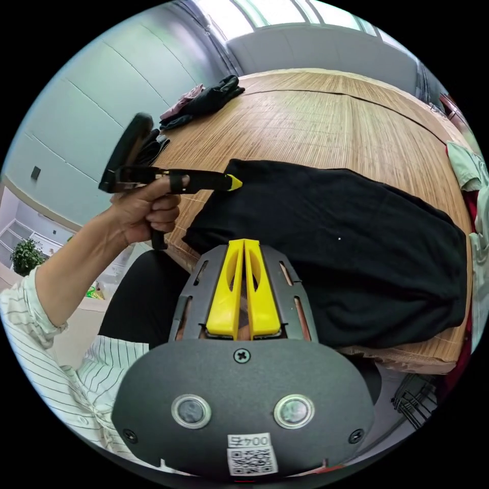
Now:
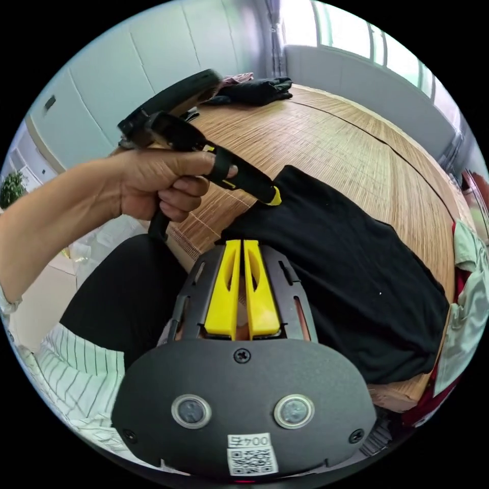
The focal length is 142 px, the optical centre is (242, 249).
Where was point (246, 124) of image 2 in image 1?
[206, 133]
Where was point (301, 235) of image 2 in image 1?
[244, 211]
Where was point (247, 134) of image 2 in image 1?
[206, 144]
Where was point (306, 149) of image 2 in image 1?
[254, 135]
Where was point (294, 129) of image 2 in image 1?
[245, 120]
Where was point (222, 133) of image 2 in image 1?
[187, 152]
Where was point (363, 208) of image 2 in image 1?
[314, 164]
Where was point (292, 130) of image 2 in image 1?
[243, 122]
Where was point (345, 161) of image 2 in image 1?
[294, 129]
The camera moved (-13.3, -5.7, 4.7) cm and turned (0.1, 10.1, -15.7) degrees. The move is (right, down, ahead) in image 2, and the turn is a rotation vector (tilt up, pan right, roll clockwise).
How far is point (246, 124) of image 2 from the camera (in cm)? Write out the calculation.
In image 1: (206, 133)
Lens distortion: too large to triangulate
Depth by eye ≈ 47.9 cm
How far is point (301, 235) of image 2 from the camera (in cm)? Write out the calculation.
In image 1: (244, 211)
Lens distortion: small
Without the rotation = (244, 211) rotated by (-0.1, -10.1, 15.7) degrees = (229, 210)
Parallax in x = 229 - 301 = -72 px
Pixels from centre = 229 - 242 = -13 px
Depth = (focal length · move right - pixels from centre · move ahead) / parallax = (142 · (-13.3) - (-13) · 4.7) / (-72) = (-1888.6 - (-61.1)) / (-72) = -1827.5 / (-72) = 25.4 cm
